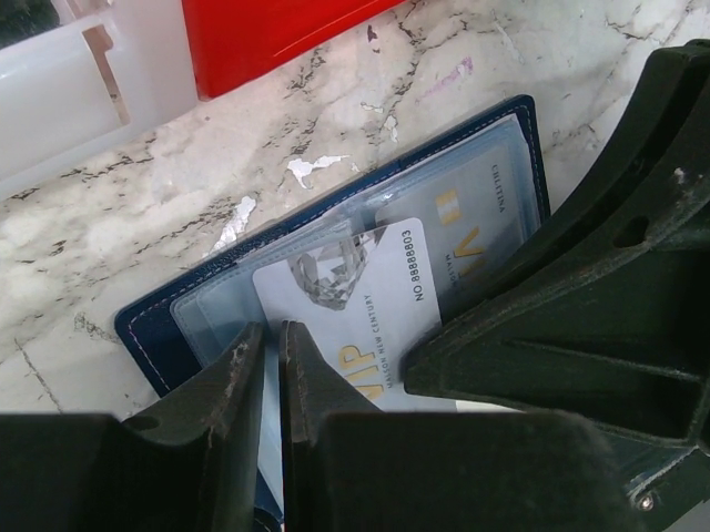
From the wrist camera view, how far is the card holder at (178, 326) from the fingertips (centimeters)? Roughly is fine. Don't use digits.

Three centimetres.

